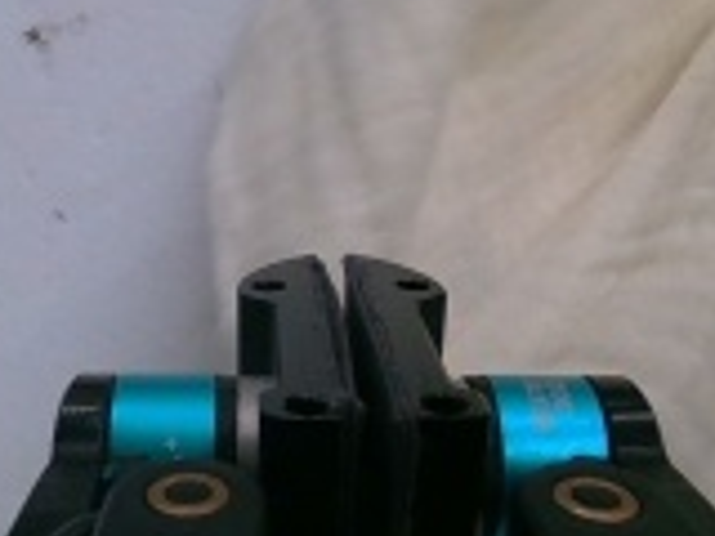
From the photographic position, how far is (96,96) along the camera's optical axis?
0.589 feet

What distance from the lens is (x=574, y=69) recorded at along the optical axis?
0.623 feet

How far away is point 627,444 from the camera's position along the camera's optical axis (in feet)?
0.279

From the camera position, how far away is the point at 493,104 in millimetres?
185

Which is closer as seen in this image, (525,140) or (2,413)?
(2,413)

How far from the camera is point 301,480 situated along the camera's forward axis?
3.17 inches

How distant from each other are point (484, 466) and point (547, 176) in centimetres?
10.2

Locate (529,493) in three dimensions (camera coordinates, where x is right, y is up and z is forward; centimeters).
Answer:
(1.3, -1.7, 7.5)

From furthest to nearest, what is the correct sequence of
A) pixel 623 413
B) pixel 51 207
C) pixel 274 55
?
pixel 274 55 → pixel 51 207 → pixel 623 413

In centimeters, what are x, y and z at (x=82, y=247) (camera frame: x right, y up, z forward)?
(-4.7, 0.3, 16.1)

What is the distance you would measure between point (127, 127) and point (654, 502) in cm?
12.8

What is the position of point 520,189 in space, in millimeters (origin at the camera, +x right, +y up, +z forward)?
(28, 13, 174)

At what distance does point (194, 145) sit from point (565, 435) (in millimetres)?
108

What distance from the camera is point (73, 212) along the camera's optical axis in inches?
6.50

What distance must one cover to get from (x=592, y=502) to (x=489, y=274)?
0.087 m

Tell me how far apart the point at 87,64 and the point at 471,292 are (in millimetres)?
86

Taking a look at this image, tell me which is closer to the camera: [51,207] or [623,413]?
[623,413]

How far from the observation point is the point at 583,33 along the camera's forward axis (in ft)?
0.640

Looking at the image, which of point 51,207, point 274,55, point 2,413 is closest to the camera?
point 2,413

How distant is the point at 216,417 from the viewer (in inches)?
3.39

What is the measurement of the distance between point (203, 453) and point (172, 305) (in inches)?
2.93

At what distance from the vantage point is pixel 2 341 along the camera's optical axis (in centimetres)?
15.1

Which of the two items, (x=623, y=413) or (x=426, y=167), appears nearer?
(x=623, y=413)
